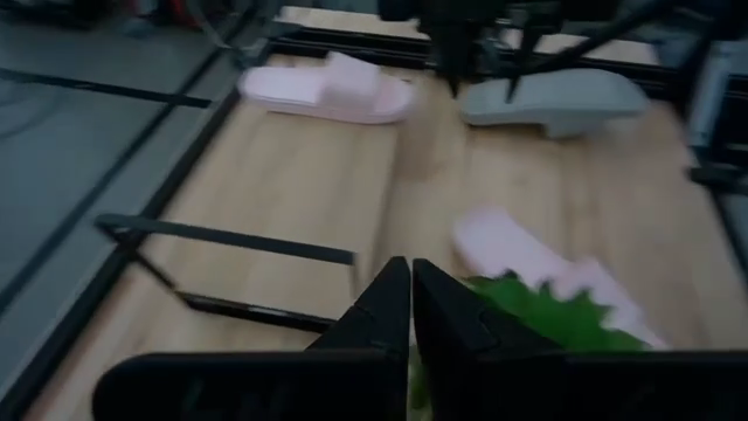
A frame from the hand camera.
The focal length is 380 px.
**In a horizontally flipped copy of this photo, which side would the pink slide at x=341, y=91 be on compared with the grey slide at x=567, y=99, left or right?**
Right

**To shift the view from the pink slide at x=341, y=91 toward the grey slide at x=567, y=99, should the camera pan right or left?**
Right

